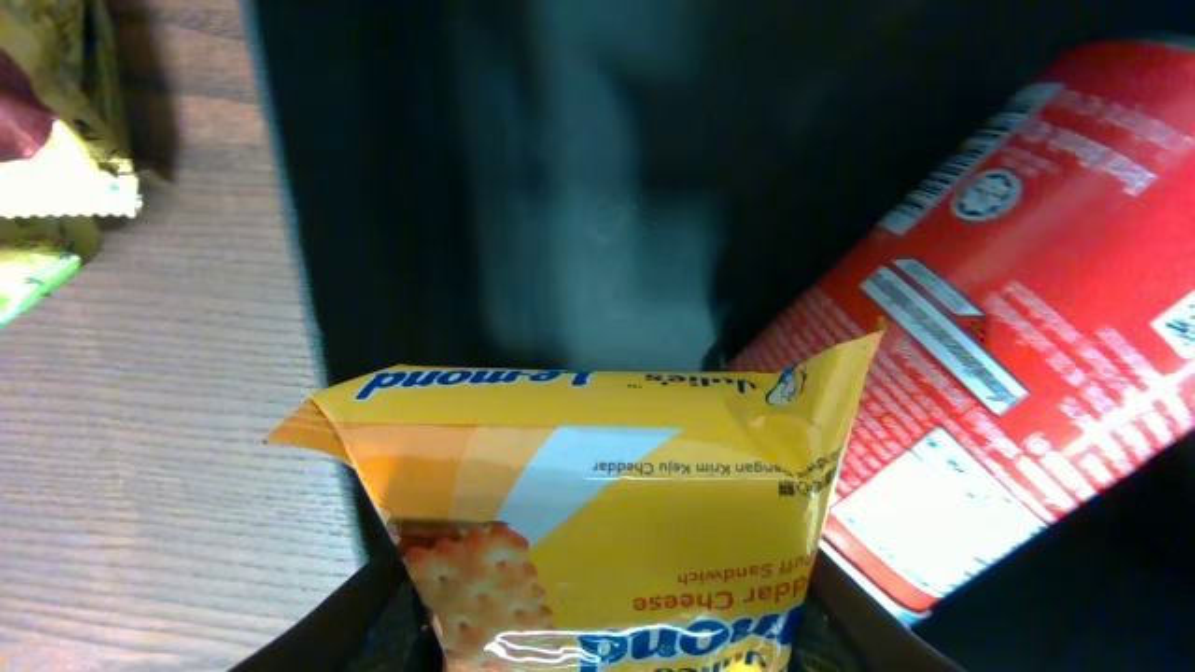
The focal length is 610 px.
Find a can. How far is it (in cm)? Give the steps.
Location: (1022, 269)
Edge pixels: (910, 195), (1150, 455)
Size in the image = sqrt((1150 - 910)^2 + (455 - 195)^2) = 354 px
Actual size ≈ 6.0 cm
Depth = focal length * actual size / size in the image = 610 * 6.0 / 354 = 10.3 cm
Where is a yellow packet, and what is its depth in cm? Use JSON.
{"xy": [604, 501], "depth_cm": 6.7}
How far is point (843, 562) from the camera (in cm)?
11.1
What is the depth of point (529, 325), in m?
0.173
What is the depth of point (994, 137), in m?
0.112
